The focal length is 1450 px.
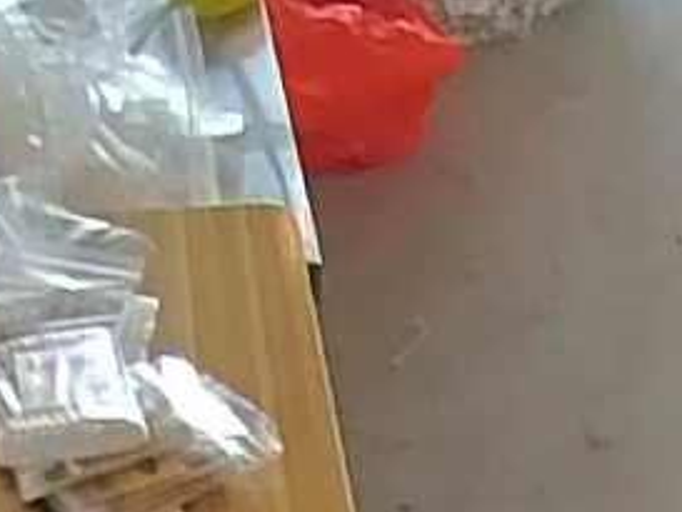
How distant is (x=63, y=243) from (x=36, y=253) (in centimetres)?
2.1

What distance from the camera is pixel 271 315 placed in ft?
2.312

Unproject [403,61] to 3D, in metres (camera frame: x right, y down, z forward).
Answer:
(0.066, -0.200, 1.517)

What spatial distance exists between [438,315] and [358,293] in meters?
0.080

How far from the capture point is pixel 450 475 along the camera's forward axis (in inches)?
49.19

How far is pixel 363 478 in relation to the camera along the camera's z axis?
1.245m

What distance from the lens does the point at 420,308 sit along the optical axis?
4.593ft

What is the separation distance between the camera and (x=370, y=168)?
155.4 centimetres

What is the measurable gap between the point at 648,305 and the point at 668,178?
18.2cm

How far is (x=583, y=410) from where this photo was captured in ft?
4.291

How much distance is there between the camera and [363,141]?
5.044 ft

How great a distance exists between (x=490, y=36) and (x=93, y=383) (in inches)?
47.23

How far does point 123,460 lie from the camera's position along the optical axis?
584 millimetres

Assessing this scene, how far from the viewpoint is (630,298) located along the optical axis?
1.413 m

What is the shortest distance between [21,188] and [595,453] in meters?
0.703

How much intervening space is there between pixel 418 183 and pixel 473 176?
0.058 meters

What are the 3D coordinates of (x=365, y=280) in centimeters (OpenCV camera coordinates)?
(2.6, 2.5, 142.3)

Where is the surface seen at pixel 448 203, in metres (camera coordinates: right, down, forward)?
(0.112, -0.054, 1.512)
